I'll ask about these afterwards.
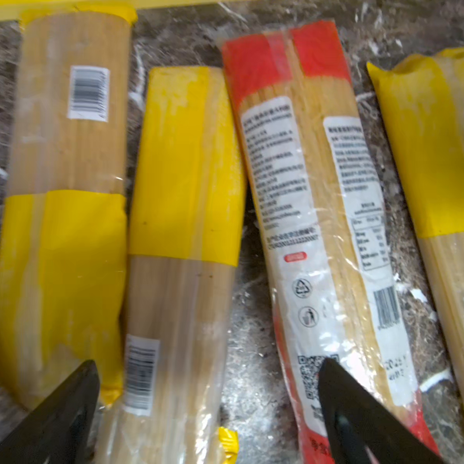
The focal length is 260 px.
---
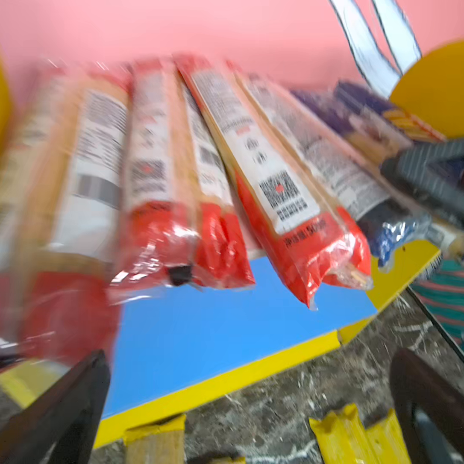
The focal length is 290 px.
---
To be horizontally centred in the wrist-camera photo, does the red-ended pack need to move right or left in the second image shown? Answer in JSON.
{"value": "left"}
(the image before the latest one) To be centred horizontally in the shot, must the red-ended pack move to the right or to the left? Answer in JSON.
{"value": "left"}
